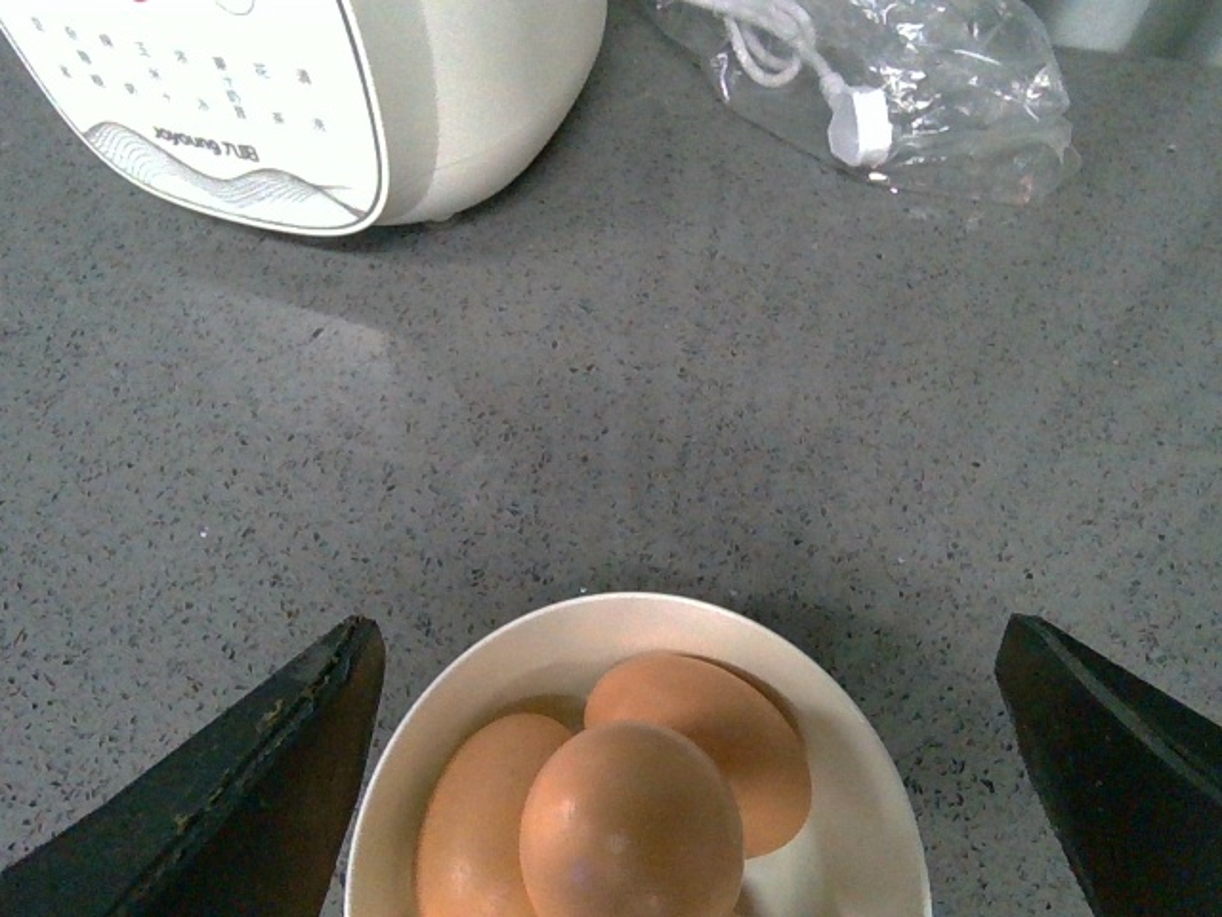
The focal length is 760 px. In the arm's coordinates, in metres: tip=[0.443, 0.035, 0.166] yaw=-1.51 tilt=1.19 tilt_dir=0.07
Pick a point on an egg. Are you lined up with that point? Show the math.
Egg: at (631, 824)
Where the gripper would land if it went straight down: (661, 740)
Error right in the picture ≈ -0.006 m
Error up in the picture ≈ -0.014 m
Picture right, in the arm's axes = (cos(yaw), sin(yaw)) = (cos(-1.51), sin(-1.51)) = (0.061, -0.998)
Picture up, in the arm's axes = (-sin(yaw), cos(yaw)) = (0.998, 0.061)
Move = error right × picture right + error up × picture up = -0.006 × (0.061, -0.998) + (-0.014) × (0.998, 0.061) = (-0.014, 0.005) m
Goal = tip + move = (0.443, 0.035) + (-0.014, 0.005) = (0.429, 0.040) m
Length of the move = √((-0.014)² + 0.005²) = 0.015 m
Lined up (within 0.02 m)? 0.015 < 0.02, so yes
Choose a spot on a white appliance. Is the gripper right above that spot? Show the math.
White appliance: at (289, 98)
Where the gripper would land if it went straight down: (661, 740)
Error right in the picture ≈ -0.116 m
Error up in the picture ≈ 0.203 m
Picture right, in the arm's axes = (cos(yaw), sin(yaw)) = (cos(-1.51), sin(-1.51)) = (0.061, -0.998)
Picture up, in the arm's axes = (-sin(yaw), cos(yaw)) = (0.998, 0.061)
Move = error right × picture right + error up × picture up = -0.116 × (0.061, -0.998) + 0.203 × (0.998, 0.061) = (0.196, 0.128) m
Goal = tip + move = (0.443, 0.035) + (0.196, 0.128) = (0.639, 0.163) m
Length of the move = √(0.196² + 0.128²) = 0.234 m
Lined up (within 0.02 m)? 0.234 ≥ 0.02, so no
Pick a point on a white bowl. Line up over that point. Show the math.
White bowl: at (841, 726)
Where the gripper would land if it went straight down: (661, 740)
Error right in the picture ≈ 0.041 m
Error up in the picture ≈ 0.015 m
Picture right, in the arm's axes = (cos(yaw), sin(yaw)) = (cos(-1.51), sin(-1.51)) = (0.061, -0.998)
Picture up, in the arm's axes = (-sin(yaw), cos(yaw)) = (0.998, 0.061)
Move = error right × picture right + error up × picture up = 0.041 × (0.061, -0.998) + 0.015 × (0.998, 0.061) = (0.017, -0.040) m
Goal = tip + move = (0.443, 0.035) + (0.017, -0.040) = (0.460, -0.005) m
Length of the move = √(0.017² + (-0.040)²) = 0.043 m
Already lined up (within 0.02 m)? 0.043 ≥ 0.02, so no
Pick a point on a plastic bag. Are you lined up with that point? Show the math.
Plastic bag: at (879, 86)
Where the gripper would land if it went straight down: (661, 740)
Error right in the picture ≈ 0.108 m
Error up in the picture ≈ 0.298 m
Picture right, in the arm's axes = (cos(yaw), sin(yaw)) = (cos(-1.51), sin(-1.51)) = (0.061, -0.998)
Picture up, in the arm's axes = (-sin(yaw), cos(yaw)) = (0.998, 0.061)
Move = error right × picture right + error up × picture up = 0.108 × (0.061, -0.998) + 0.298 × (0.998, 0.061) = (0.304, -0.090) m
Goal = tip + move = (0.443, 0.035) + (0.304, -0.090) = (0.747, -0.055) m
Length of the move = √(0.304² + (-0.090)²) = 0.317 m
Lined up (within 0.02 m)? 0.317 ≥ 0.02, so no
